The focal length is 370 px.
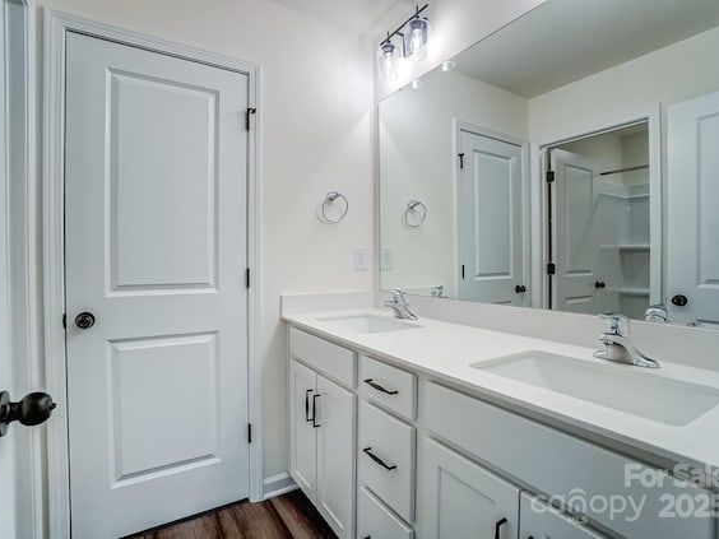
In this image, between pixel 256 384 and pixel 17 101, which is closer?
pixel 17 101

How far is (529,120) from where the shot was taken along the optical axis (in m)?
1.40

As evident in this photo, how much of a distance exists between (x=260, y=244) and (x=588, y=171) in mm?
1356

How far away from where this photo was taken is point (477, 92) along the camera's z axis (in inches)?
63.5

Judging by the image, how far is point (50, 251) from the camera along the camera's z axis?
133cm

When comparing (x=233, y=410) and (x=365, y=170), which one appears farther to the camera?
(x=365, y=170)

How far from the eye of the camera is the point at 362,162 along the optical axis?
2.10m

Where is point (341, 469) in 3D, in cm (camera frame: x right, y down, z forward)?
(-7, 75, 137)

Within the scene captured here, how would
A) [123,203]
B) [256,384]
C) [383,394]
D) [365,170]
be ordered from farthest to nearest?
[365,170], [256,384], [123,203], [383,394]

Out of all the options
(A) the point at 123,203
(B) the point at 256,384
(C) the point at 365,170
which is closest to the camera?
(A) the point at 123,203

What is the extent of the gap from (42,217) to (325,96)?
1396mm

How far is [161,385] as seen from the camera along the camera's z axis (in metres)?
1.55

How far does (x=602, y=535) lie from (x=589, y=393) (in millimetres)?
457

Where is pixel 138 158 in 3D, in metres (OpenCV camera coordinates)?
(-0.92, -0.46, 1.48)

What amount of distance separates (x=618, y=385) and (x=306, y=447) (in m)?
1.23

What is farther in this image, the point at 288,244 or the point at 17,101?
the point at 288,244

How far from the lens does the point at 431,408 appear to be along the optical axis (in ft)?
3.22

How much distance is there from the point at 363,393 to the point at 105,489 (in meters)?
1.15

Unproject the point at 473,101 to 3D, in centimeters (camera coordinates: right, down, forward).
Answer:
(50, -74, 163)

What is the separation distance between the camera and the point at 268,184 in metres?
1.79

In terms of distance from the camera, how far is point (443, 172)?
1.81 metres

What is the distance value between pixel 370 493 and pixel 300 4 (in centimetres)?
217

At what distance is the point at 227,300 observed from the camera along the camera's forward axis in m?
1.68
